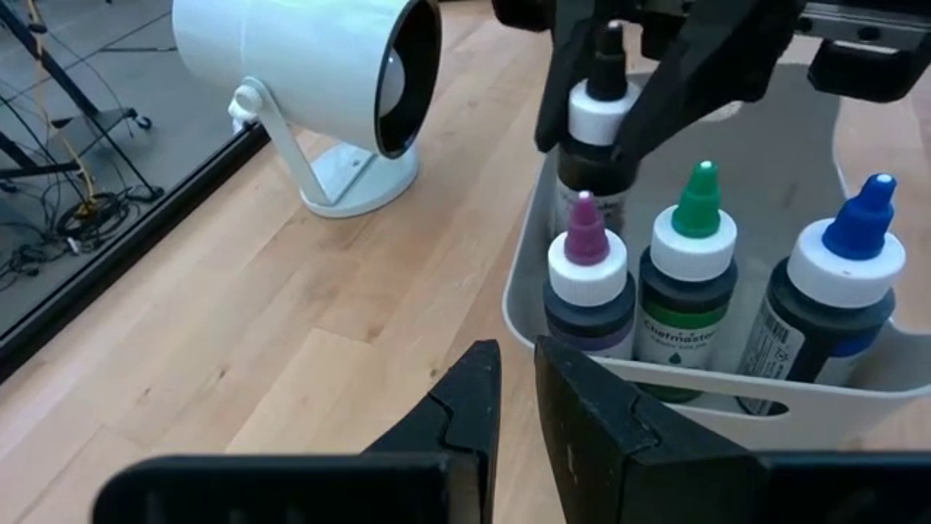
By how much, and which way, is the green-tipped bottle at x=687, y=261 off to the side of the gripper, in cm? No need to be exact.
Right: 6cm
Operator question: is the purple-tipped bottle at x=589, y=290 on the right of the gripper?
Yes
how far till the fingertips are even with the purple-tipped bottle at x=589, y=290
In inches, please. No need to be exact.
2in
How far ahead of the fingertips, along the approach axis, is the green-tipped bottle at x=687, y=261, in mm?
50mm
